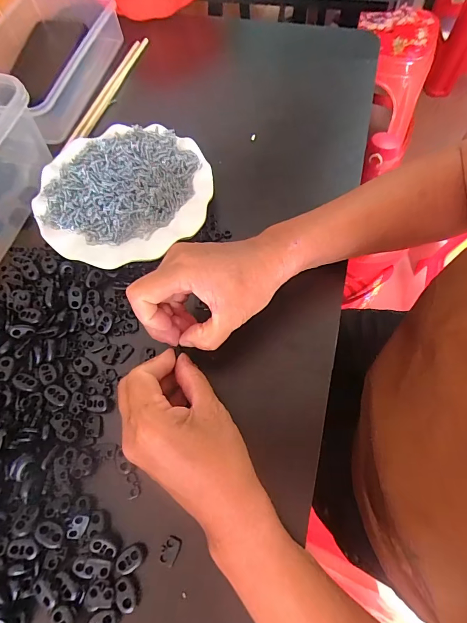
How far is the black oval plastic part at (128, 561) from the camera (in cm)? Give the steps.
Edge pixels: (143, 545), (116, 574)
Physical size ≈ 2.8 cm
Apparent size = sqrt((143 - 116)^2 + (574 - 545)^2) = 40 px
Focal length ≈ 360 px
Depth = focal length * physical size / apparent size = 360 * 2.8 / 40 = 25.2 cm
